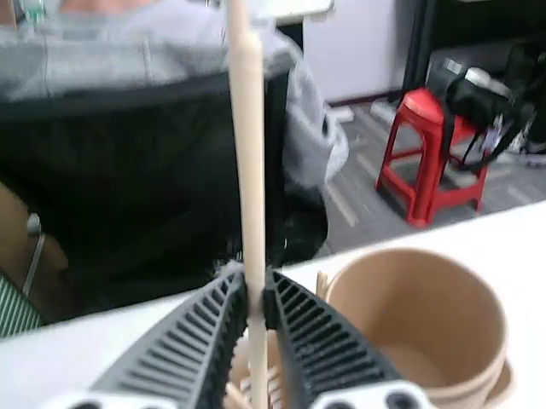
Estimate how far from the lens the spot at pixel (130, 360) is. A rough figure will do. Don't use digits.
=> Nine centimetres
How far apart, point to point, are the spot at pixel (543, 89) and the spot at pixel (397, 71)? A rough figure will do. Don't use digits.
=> Eighty-eight centimetres
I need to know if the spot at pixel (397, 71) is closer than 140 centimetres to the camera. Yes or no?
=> No
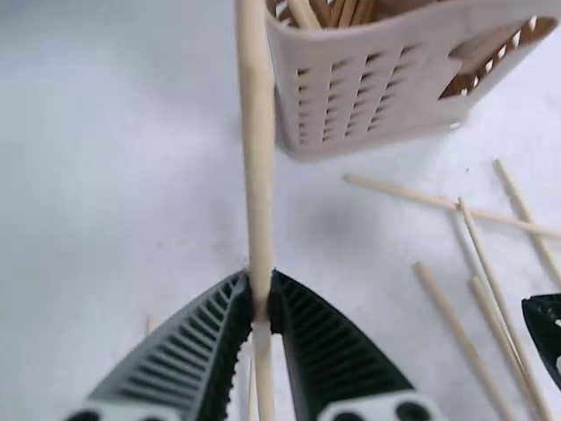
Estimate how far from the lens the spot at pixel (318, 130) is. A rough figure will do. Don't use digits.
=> Twenty-five centimetres
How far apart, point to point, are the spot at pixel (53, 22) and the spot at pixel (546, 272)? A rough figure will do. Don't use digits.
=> Thirty-nine centimetres
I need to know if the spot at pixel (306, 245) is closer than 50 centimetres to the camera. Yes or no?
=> Yes
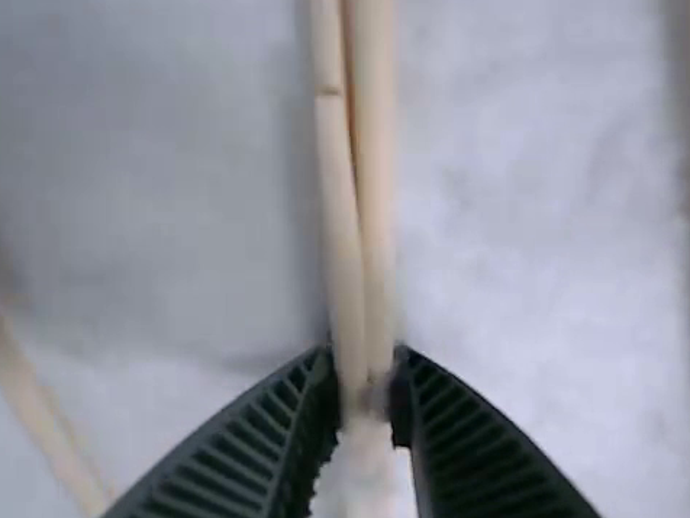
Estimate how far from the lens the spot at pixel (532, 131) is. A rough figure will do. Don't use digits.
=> Twelve centimetres
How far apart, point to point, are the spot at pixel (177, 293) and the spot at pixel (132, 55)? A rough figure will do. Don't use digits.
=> Five centimetres
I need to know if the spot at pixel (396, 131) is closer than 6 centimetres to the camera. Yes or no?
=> No
